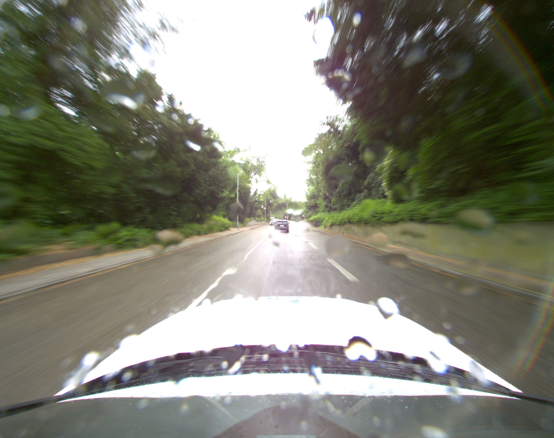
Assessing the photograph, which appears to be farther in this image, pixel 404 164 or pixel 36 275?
pixel 404 164

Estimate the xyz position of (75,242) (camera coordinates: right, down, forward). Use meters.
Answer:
(-8.33, 0.99, 8.40)

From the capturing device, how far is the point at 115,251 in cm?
1022

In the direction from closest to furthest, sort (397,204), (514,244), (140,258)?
(514,244), (140,258), (397,204)

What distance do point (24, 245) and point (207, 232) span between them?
15.2 m

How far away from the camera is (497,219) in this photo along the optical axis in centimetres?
592

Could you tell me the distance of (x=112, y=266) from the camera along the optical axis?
292 inches

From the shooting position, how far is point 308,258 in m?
8.31

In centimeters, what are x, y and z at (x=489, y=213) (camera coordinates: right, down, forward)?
(648, -14, 642)

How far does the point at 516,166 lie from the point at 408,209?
436 cm

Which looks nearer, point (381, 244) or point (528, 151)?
point (528, 151)

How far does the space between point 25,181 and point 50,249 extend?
8.92ft

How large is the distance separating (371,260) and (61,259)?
38.6ft

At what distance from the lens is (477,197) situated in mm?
6492

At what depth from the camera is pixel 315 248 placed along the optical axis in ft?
37.8

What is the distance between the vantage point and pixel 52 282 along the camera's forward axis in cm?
554

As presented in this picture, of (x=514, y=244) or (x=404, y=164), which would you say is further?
(x=404, y=164)

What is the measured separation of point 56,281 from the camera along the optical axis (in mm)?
5654

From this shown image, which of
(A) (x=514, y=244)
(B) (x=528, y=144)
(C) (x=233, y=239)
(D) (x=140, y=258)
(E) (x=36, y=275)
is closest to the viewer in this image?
(B) (x=528, y=144)

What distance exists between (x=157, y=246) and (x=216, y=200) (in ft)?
40.2

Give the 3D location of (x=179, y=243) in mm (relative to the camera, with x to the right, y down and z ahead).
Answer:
(-7109, 1746, 14498)

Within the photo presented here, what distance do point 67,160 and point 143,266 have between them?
14.9 feet

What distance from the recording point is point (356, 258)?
849cm
